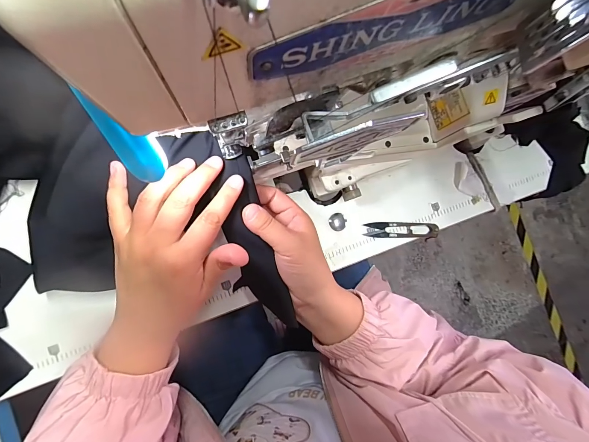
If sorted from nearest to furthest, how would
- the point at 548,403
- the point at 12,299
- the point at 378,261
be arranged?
the point at 548,403 → the point at 12,299 → the point at 378,261

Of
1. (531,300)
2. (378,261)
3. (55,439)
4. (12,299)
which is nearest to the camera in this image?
(55,439)

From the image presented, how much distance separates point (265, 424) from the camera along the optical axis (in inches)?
12.20

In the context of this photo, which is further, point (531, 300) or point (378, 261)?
point (531, 300)

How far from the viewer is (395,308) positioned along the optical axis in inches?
13.12

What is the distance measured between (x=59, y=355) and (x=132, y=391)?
16.5 centimetres

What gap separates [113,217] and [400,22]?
245 mm

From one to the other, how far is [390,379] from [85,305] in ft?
1.16

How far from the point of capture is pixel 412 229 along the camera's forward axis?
423 millimetres

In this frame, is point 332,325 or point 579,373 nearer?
point 332,325

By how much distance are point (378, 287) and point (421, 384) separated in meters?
0.23

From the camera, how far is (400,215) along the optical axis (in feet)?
1.40

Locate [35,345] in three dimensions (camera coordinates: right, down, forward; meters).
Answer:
(-0.292, 0.140, 0.349)

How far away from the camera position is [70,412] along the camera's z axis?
0.809ft

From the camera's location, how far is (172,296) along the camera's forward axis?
240 mm

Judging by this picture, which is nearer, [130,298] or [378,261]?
[130,298]

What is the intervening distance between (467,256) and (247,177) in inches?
54.25

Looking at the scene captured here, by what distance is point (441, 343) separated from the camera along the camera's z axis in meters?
0.36

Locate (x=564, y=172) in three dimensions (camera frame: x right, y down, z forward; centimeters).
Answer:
(41.9, -7.6, 48.1)

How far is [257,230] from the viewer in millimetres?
277

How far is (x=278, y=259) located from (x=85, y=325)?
0.862ft

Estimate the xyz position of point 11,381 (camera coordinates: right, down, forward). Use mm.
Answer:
(-308, 175, 338)

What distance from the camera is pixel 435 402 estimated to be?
0.29 m
